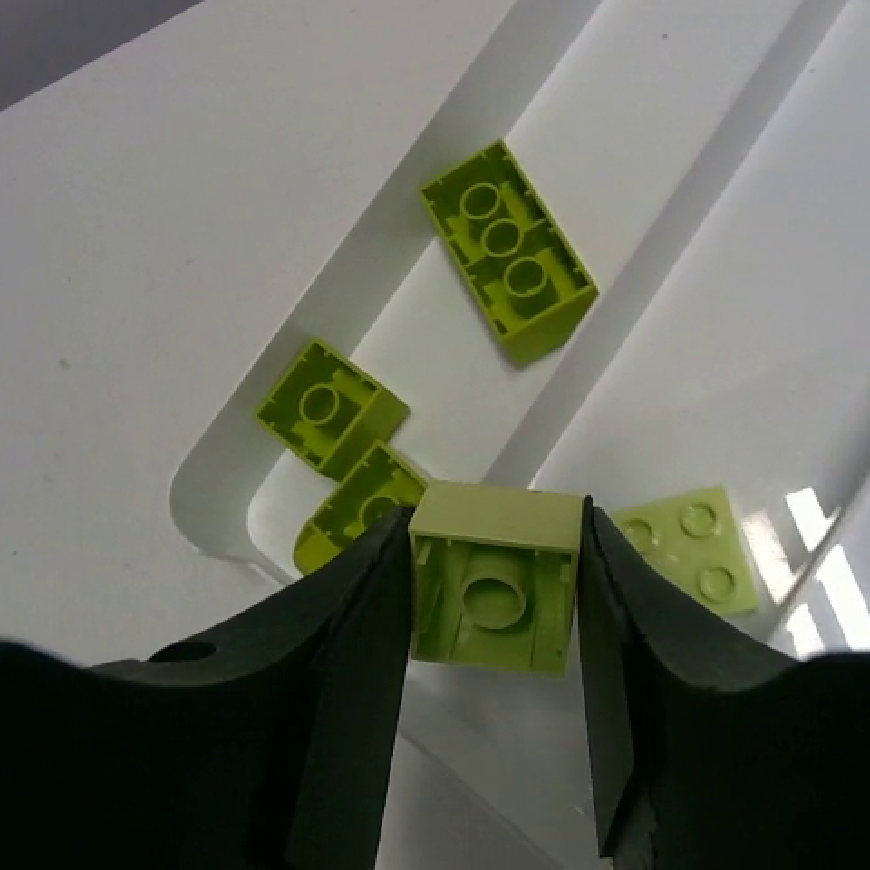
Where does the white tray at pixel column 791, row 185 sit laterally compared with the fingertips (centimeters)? 8.6 centimeters right.
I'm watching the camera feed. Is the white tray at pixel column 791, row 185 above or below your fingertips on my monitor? Above.
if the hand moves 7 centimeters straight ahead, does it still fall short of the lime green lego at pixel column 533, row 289 Yes.
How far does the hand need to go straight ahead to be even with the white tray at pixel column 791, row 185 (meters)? 0.117 meters.
